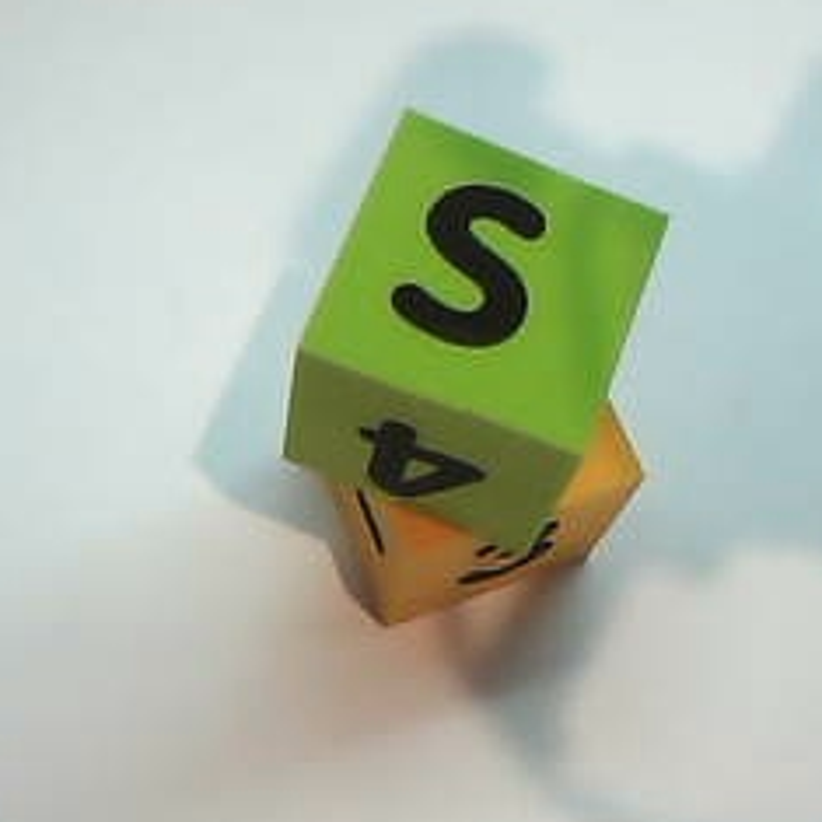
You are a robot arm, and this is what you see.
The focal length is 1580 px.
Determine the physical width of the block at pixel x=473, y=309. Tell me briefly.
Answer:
Side to side, the width of the block at pixel x=473, y=309 is about 5.1 cm.
